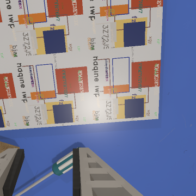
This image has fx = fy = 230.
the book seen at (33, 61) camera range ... 0.223 m
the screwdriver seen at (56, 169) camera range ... 0.264 m
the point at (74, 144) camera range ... 0.272 m
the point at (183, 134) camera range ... 0.278 m
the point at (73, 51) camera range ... 0.223 m
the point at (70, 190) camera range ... 0.295 m
